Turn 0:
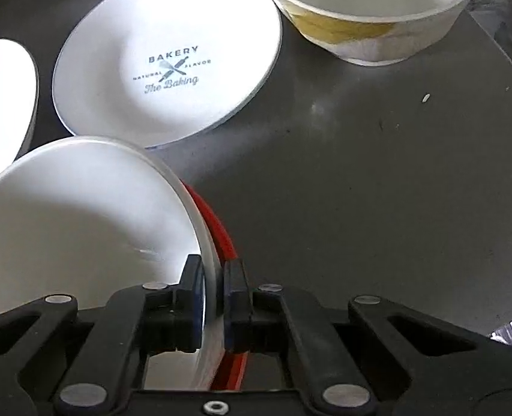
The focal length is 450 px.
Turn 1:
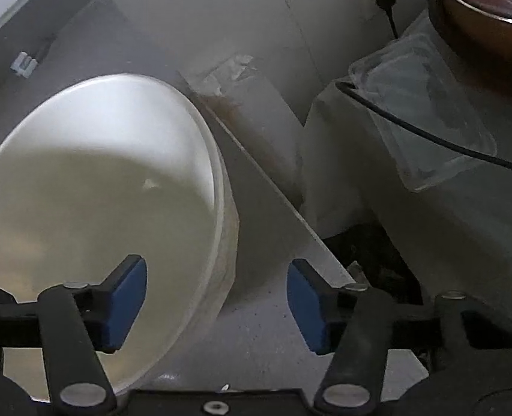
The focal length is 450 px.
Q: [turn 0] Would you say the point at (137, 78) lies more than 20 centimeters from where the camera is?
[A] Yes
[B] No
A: [A] Yes
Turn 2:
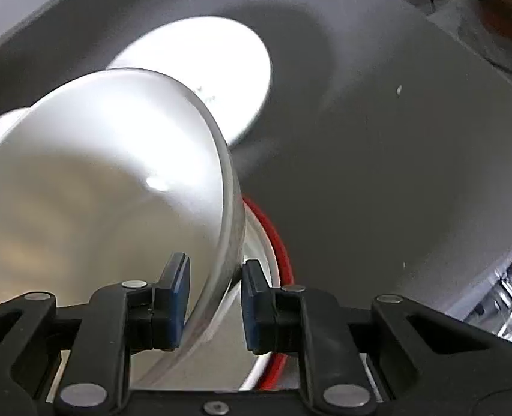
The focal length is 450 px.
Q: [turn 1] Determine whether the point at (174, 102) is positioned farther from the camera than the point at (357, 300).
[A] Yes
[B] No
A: [A] Yes
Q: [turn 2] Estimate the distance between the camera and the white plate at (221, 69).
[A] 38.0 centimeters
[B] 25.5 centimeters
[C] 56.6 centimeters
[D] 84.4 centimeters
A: [A] 38.0 centimeters
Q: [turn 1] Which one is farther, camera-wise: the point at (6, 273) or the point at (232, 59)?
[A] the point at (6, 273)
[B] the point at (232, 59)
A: [B] the point at (232, 59)
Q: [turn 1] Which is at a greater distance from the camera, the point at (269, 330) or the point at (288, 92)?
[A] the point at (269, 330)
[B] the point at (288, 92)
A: [B] the point at (288, 92)
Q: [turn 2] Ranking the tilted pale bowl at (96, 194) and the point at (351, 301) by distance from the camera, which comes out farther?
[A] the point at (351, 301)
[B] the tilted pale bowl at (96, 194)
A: [A] the point at (351, 301)
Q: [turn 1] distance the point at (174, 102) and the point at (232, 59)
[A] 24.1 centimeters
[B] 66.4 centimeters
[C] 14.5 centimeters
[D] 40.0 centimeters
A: [D] 40.0 centimeters
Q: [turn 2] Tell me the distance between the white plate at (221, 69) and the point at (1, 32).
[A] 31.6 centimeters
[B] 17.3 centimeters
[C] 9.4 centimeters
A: [A] 31.6 centimeters
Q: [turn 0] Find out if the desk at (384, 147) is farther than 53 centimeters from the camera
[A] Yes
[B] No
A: [B] No
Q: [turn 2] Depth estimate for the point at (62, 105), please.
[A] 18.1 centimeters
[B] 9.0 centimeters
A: [A] 18.1 centimeters
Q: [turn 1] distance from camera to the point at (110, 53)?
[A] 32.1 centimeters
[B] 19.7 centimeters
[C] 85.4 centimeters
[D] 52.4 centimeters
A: [A] 32.1 centimeters
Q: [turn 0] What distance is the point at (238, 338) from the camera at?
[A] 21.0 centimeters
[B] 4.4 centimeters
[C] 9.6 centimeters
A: [C] 9.6 centimeters
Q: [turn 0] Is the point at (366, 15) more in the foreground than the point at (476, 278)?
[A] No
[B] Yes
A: [A] No
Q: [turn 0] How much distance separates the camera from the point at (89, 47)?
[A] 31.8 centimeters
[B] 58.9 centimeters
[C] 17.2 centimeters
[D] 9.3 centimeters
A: [A] 31.8 centimeters
